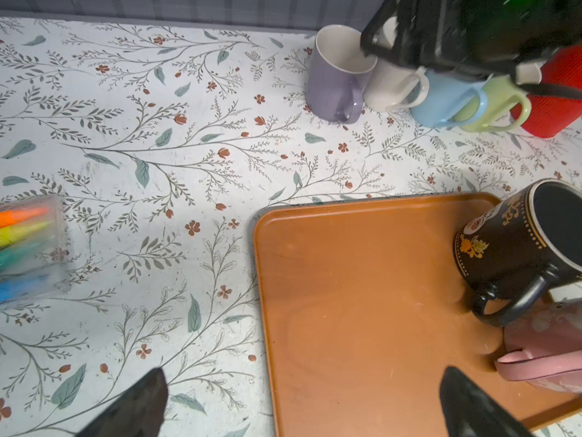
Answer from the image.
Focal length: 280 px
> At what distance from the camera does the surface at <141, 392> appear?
approx. 3.2 inches
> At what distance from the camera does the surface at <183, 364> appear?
approx. 10.4 inches
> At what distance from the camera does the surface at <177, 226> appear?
approx. 12.6 inches
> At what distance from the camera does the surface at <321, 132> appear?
approx. 16.4 inches
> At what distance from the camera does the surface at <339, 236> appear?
approx. 13.5 inches
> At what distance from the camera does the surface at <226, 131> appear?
approx. 15.2 inches
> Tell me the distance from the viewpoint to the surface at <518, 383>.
approx. 11.9 inches
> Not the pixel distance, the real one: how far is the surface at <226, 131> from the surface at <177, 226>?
approx. 5.6 inches
